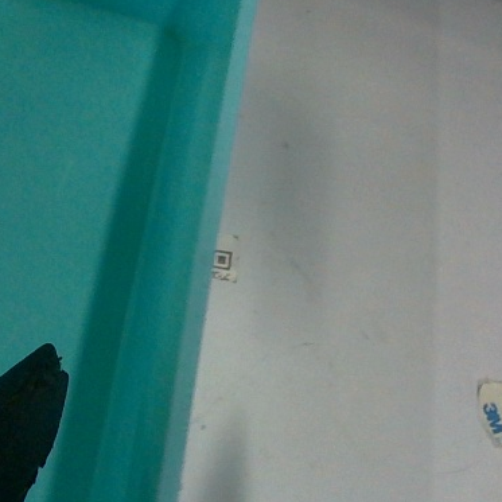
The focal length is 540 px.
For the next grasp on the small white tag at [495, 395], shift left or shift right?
right
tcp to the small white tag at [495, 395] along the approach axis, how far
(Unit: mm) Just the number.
94
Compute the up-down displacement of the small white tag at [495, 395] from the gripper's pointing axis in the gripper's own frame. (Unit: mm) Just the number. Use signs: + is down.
+106
